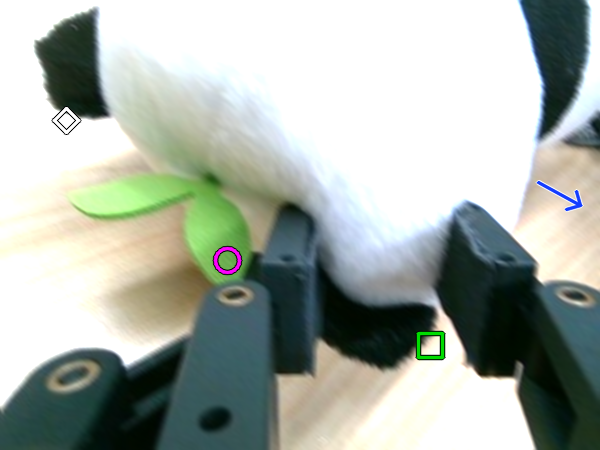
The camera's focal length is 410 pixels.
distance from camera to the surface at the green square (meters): 0.157
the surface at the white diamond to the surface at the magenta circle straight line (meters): 0.113
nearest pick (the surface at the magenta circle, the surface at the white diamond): surface at the magenta circle
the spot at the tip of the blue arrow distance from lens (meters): 0.236
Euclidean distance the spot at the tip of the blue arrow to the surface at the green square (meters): 0.157
